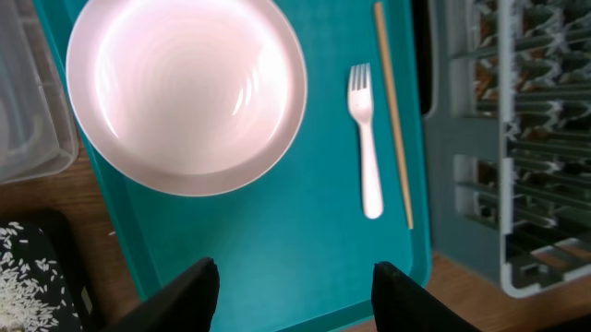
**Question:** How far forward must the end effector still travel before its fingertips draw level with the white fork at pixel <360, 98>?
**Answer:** approximately 22.0 centimetres

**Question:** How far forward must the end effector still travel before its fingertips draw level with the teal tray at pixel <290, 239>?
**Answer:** approximately 17.7 centimetres

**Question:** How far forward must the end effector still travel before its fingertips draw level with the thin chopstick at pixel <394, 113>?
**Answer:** approximately 22.9 centimetres

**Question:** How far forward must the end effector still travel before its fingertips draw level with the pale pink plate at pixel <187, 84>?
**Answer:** approximately 19.2 centimetres

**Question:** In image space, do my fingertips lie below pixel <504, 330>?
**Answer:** nope

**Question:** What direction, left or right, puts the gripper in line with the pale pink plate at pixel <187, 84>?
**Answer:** left

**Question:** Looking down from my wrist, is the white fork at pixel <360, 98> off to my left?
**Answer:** nope

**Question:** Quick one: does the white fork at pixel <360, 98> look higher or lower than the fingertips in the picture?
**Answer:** higher

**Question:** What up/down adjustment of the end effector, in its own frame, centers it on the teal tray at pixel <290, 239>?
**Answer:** down 13.3 centimetres

